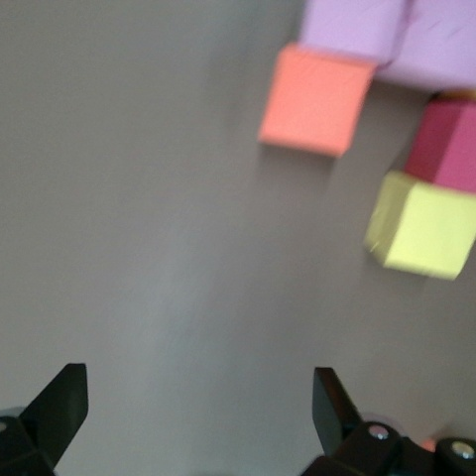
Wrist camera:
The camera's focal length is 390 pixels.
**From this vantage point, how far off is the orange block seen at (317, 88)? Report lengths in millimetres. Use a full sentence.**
Seen from the camera, the orange block seen at (317, 88) lies at a depth of 254 mm.

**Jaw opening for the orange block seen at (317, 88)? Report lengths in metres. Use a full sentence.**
The estimated width of the orange block seen at (317, 88) is 0.061 m.

